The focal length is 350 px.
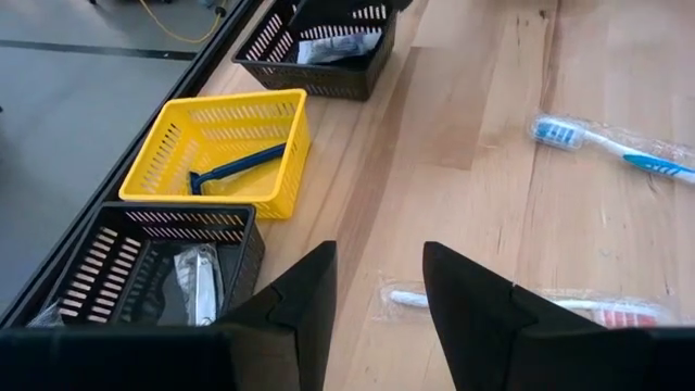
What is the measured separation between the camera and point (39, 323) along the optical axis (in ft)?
0.74

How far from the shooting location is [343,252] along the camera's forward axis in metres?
0.28

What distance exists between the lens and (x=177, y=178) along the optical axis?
13.61 inches

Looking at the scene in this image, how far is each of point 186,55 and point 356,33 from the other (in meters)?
2.10

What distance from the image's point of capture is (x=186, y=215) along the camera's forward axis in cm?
28.7

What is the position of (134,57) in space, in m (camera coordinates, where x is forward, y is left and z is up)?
(2.234, 1.388, 0.912)

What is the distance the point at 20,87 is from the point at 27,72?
16.0 cm

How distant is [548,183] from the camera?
27.1 centimetres

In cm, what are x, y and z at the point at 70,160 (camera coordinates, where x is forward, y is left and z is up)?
(185.3, 149.3, 20.7)

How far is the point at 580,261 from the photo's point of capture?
23.8 centimetres

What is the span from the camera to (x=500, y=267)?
0.25m

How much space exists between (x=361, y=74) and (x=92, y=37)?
3.06 m

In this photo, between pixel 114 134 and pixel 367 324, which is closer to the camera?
pixel 367 324

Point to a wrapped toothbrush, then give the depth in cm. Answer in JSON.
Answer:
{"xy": [586, 305], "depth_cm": 22.0}

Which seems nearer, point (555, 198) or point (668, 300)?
point (668, 300)

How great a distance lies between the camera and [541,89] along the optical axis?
1.041 feet

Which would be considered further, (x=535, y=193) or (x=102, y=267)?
(x=102, y=267)

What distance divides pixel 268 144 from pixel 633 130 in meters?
0.32
